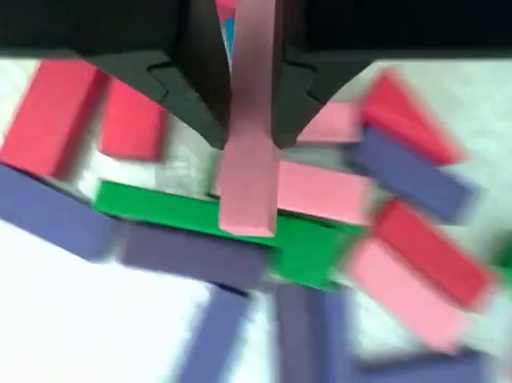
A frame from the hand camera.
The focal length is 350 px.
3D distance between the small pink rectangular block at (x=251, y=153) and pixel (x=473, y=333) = 192 millimetres
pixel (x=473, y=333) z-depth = 196 millimetres
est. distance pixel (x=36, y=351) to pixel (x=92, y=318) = 32 millimetres
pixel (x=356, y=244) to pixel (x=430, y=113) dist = 99 millimetres
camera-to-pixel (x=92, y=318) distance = 194 millimetres
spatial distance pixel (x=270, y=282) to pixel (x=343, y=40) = 165 millimetres
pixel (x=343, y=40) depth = 33 millimetres
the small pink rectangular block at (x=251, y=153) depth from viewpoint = 95 millimetres
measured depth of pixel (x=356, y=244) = 185 millimetres
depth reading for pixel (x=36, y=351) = 192 millimetres
